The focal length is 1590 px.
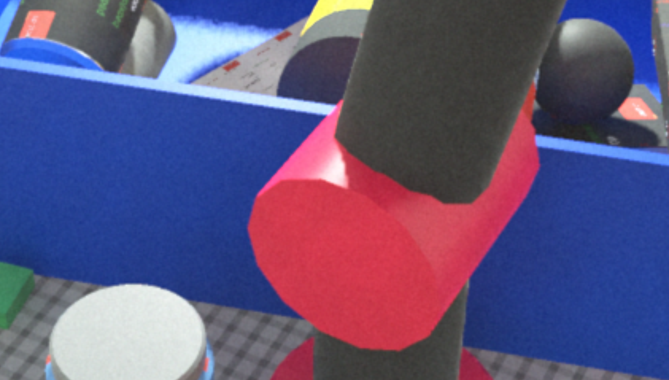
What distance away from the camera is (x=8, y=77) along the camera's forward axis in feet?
2.99

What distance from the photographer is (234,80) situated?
1109mm

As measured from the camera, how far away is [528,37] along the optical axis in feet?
2.19

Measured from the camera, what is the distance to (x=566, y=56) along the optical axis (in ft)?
3.17

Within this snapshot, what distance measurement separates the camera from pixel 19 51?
0.96 m

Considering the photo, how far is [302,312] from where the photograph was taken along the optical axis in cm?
79.4

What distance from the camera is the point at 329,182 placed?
2.378ft

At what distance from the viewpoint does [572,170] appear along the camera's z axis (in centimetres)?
87.2
